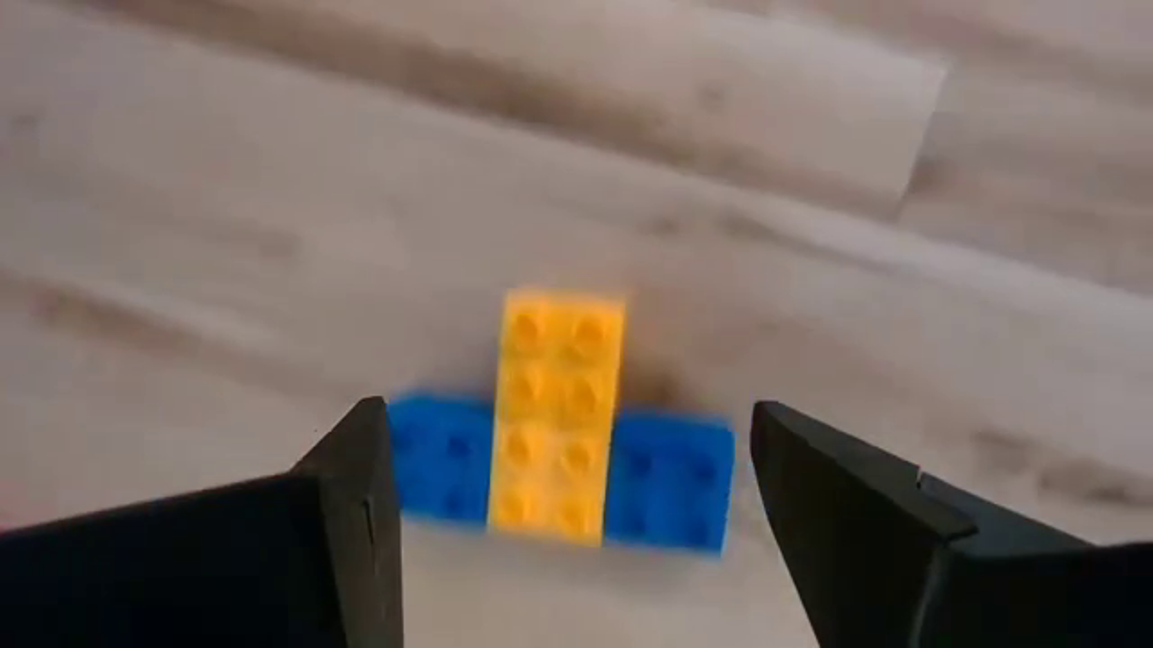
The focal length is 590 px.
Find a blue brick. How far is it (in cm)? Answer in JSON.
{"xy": [671, 459], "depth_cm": 14.9}
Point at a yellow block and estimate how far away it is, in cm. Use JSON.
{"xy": [562, 335], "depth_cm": 14.0}
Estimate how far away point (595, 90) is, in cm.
16.3
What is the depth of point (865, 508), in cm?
7.2
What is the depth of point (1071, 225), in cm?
15.0
